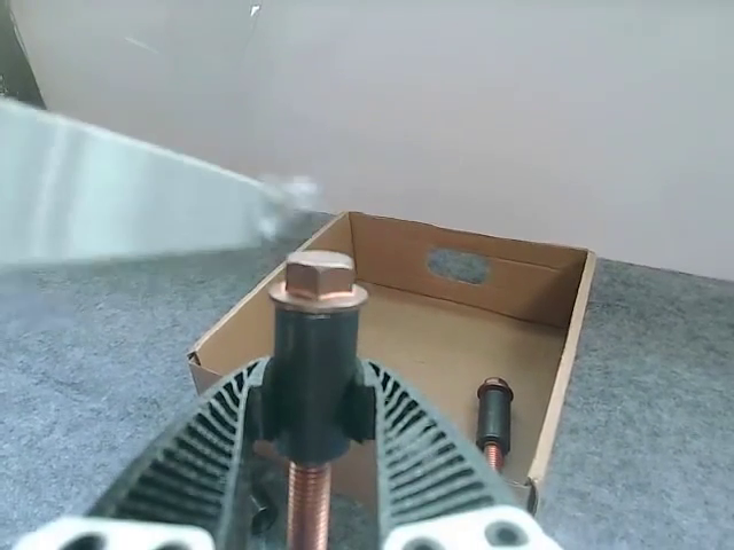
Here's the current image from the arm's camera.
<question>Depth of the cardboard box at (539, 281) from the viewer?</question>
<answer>From the viewpoint of this photo, the cardboard box at (539, 281) is 35.5 centimetres away.</answer>
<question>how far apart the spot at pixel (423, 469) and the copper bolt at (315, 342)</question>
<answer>Measured in 3D, the distance from the spot at pixel (423, 469) to the copper bolt at (315, 342) is 3.5 centimetres.</answer>
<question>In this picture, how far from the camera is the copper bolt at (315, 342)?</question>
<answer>The copper bolt at (315, 342) is at a depth of 11.0 centimetres.</answer>
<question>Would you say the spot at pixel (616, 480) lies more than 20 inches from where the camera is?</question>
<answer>Nope</answer>
